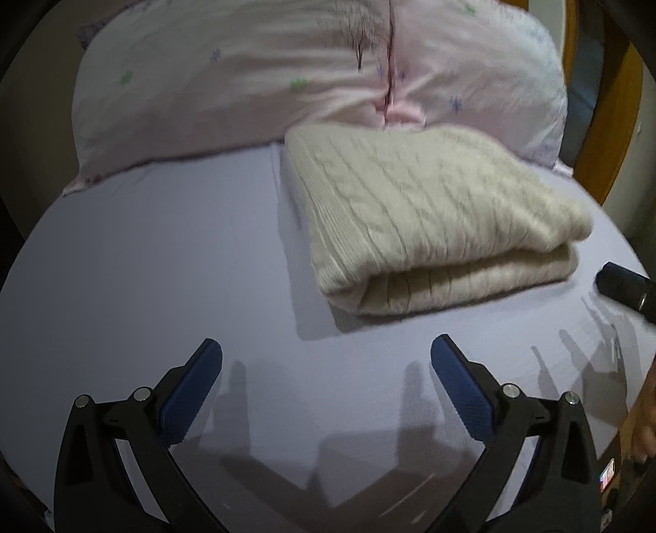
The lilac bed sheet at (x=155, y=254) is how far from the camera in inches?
around 6.4 in
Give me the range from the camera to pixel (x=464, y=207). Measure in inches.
around 4.6 in
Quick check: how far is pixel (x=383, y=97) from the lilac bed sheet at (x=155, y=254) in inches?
around 14.0 in
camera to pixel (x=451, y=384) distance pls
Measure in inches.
around 3.4 in
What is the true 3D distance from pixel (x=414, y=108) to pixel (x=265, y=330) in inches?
around 14.2 in
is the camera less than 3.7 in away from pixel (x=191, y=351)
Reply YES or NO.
NO
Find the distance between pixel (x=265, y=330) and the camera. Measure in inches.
around 5.2 in
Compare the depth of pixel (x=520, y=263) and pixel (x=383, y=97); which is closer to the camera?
pixel (x=520, y=263)
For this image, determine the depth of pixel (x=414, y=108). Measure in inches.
around 12.0 in
